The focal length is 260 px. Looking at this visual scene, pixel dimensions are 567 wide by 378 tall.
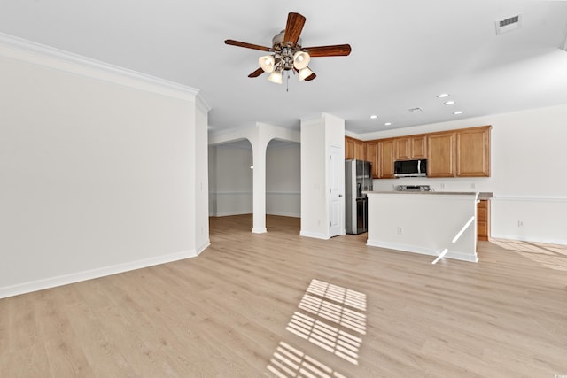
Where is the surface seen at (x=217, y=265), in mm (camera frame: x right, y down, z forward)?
(-957, 1104, 3748)

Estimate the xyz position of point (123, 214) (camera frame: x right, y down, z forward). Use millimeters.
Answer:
(-2152, 346, 3480)

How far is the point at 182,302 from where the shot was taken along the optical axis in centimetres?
255

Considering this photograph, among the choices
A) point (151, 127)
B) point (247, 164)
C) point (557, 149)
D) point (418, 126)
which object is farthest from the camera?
point (247, 164)

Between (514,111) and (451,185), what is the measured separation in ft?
6.26

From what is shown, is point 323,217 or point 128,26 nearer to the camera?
point 128,26

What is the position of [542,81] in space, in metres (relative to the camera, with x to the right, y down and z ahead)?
(3.84, -1.60, 3.83)

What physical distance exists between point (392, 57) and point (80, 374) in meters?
4.04

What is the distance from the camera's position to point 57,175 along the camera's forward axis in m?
3.00

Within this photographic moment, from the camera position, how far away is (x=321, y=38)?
2.71 meters

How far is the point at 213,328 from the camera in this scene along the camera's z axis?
2.07 m

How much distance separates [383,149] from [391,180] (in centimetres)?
89

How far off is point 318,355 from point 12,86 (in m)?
3.98

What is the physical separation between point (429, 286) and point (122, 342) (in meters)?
3.01

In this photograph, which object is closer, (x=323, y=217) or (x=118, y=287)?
(x=118, y=287)

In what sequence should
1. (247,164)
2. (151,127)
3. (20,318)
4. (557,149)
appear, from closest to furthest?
1. (20,318)
2. (151,127)
3. (557,149)
4. (247,164)

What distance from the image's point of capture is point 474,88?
4.14 m

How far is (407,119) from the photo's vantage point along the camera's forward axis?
5945mm

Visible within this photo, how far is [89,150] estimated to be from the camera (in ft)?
10.6

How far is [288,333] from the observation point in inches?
79.0

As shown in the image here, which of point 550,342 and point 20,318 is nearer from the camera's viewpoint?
point 550,342

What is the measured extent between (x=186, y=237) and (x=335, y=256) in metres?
2.41

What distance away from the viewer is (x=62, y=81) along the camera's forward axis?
10.0ft
